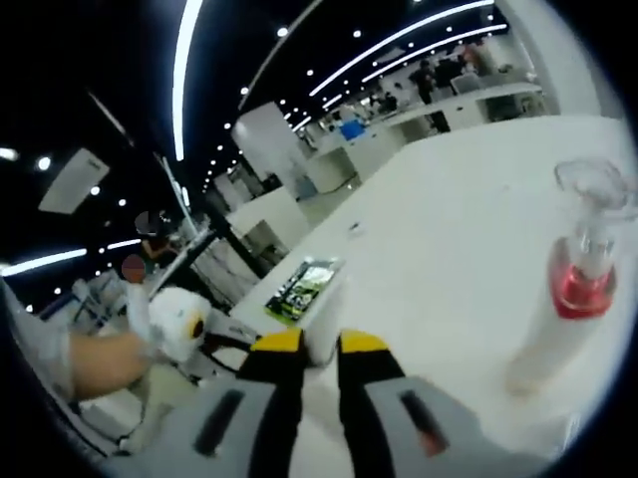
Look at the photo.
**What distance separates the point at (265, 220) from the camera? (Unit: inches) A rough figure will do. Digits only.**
78

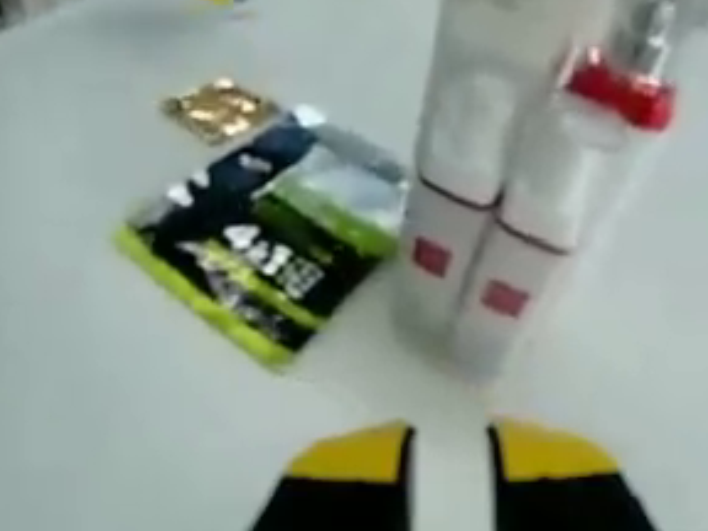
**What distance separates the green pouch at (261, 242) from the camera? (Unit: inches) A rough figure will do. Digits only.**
10

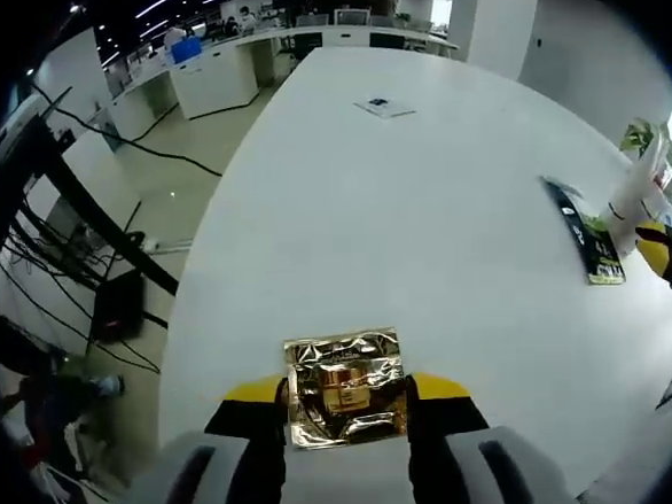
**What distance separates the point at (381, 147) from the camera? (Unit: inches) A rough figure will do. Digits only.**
9

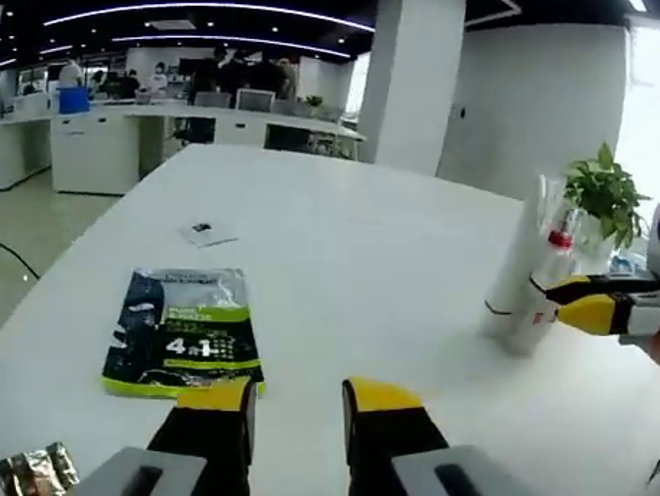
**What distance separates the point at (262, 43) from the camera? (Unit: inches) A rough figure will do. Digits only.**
172

